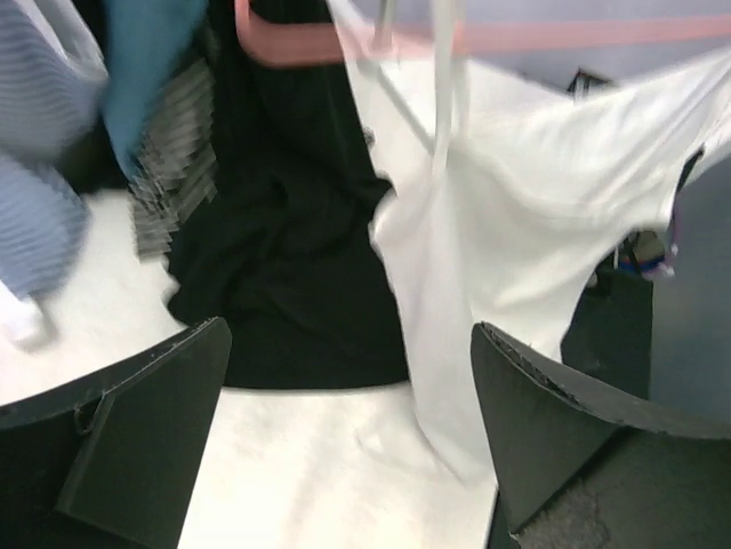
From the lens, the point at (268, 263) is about 17.1 inches away.
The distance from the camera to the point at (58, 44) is 11.4 inches.
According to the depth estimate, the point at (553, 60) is 27.6 inches from the camera.
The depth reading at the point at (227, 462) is 14.8 inches.
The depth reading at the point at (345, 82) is 16.3 inches.
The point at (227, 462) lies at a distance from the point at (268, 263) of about 7.1 inches.
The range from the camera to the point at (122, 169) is 17.3 inches.
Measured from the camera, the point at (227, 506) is 14.3 inches away.
